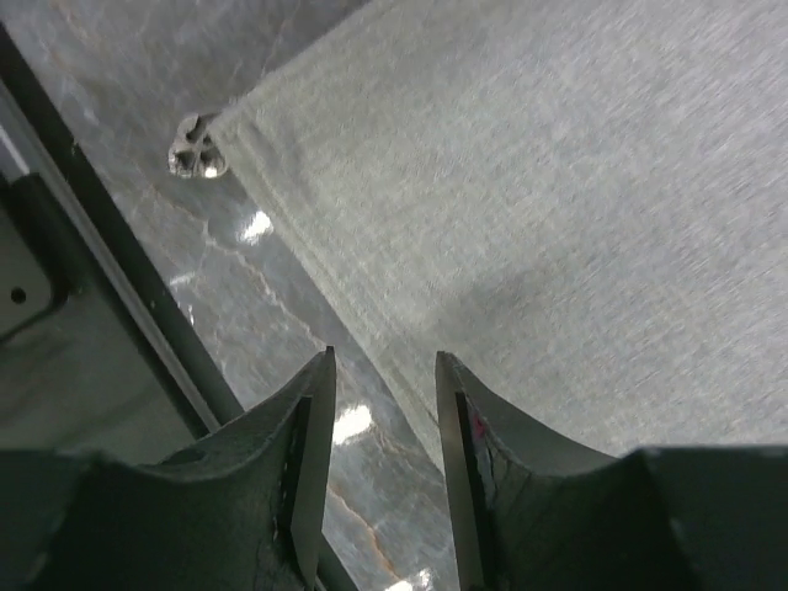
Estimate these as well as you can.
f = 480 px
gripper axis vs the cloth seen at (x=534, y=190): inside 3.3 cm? no
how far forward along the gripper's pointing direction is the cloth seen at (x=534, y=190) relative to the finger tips roughly 7.1 cm
